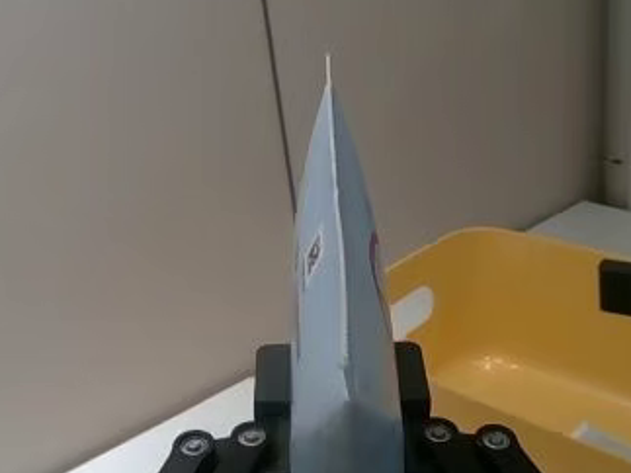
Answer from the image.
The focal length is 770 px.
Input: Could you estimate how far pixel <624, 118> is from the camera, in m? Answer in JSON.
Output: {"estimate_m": 0.880}
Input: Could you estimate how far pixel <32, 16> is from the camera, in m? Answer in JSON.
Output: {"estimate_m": 0.447}
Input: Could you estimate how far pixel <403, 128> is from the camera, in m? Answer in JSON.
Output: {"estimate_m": 0.683}
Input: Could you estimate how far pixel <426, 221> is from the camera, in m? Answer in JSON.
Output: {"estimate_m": 0.745}
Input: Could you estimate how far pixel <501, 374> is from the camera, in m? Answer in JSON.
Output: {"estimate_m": 0.597}
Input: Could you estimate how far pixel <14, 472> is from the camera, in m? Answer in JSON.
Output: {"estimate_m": 0.526}
